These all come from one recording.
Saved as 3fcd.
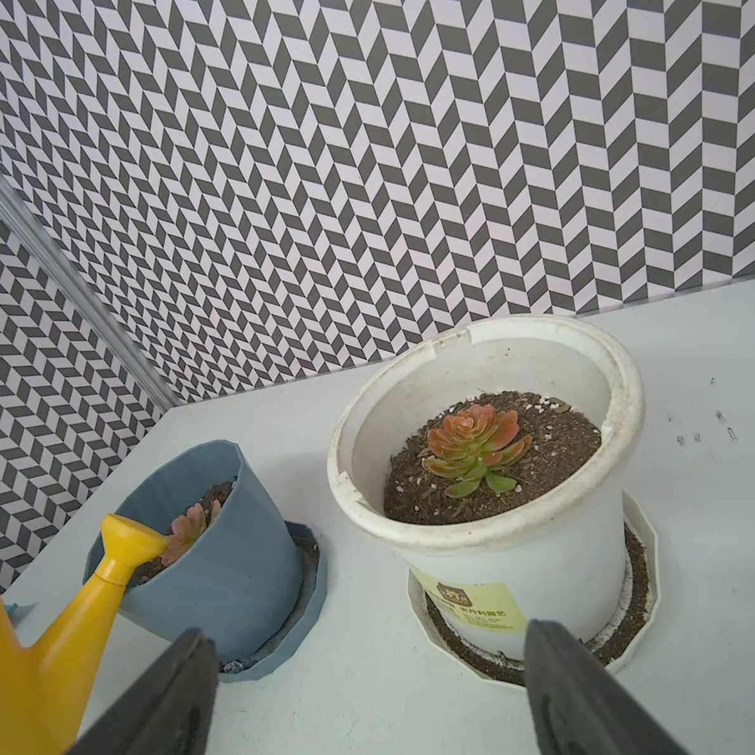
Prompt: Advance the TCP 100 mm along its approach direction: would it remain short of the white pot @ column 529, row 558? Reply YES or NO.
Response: NO

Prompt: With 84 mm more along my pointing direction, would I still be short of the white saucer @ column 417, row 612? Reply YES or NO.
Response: YES

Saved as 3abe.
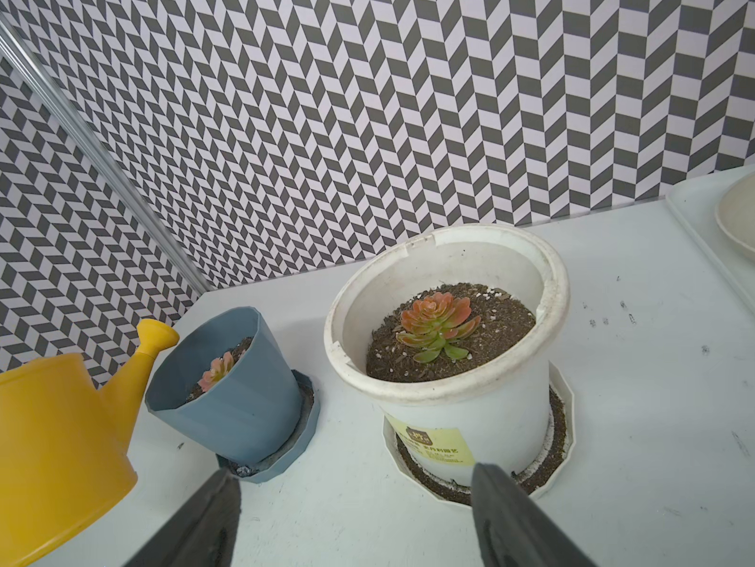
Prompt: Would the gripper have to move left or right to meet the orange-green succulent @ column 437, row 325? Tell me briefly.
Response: Right, that's it.

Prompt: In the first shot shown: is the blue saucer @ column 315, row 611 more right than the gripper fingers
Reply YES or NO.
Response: NO

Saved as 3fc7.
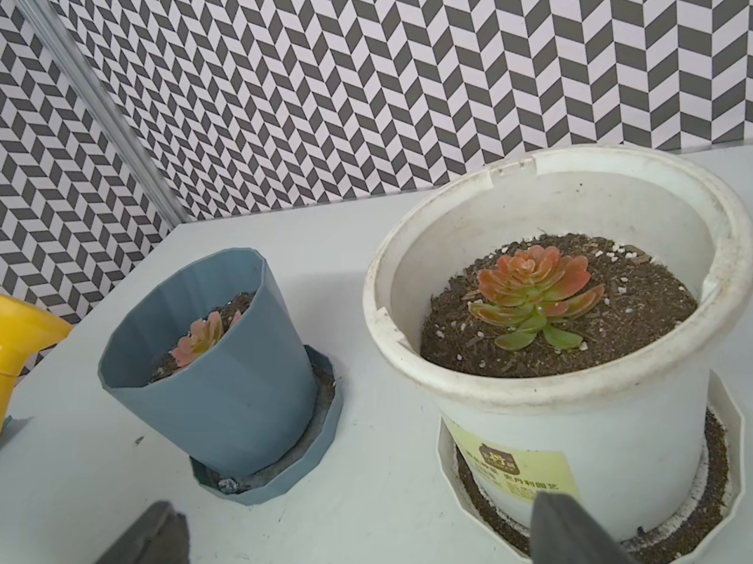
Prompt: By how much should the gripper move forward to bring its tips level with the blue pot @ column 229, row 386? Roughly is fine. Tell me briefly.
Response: 166 mm.

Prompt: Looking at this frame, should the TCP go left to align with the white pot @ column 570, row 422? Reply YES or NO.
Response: NO

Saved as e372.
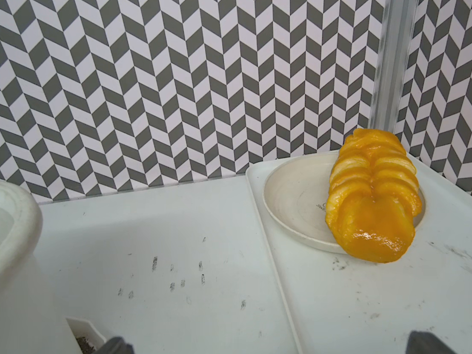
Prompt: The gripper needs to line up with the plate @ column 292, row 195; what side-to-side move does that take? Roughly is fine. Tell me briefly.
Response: Best guess: 60 mm right.

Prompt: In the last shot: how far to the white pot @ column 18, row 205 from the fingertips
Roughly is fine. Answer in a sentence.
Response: The gap is 150 mm.

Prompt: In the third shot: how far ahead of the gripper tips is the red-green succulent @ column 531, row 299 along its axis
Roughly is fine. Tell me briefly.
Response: 140 mm or so.

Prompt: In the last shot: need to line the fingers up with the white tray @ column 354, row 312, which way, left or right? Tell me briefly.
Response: Right!

